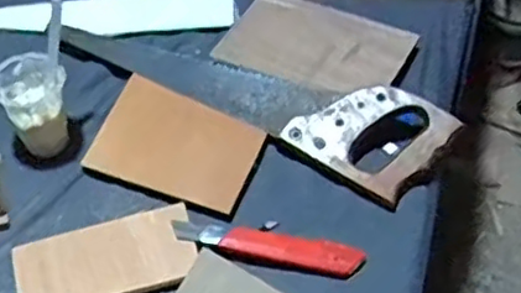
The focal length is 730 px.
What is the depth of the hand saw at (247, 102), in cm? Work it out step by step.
Edges: (69, 31), (399, 198)
Real size across the view ≈ 38.6 cm
Size in pixels = √((399 − 69)² + (198 − 31)²) = 370 px
Distance from the camera = focal length × real size / size in pixels = 730 × 38.6 / 370 = 76.2 cm
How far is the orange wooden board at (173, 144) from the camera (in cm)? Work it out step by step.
Edges: (105, 118), (248, 181)
Real size across the view ≈ 15.9 cm
Size in pixels = √((248 − 105)² + (181 − 118)²) = 156 px
Distance from the camera = focal length × real size / size in pixels = 730 × 15.9 / 156 = 74.4 cm
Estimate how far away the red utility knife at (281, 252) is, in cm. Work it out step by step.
Edges: (173, 227), (363, 265)
Real size across the view ≈ 18.0 cm
Size in pixels = √((363 − 173)² + (265 − 227)²) = 194 px
Distance from the camera = focal length × real size / size in pixels = 730 × 18.0 / 194 = 67.7 cm
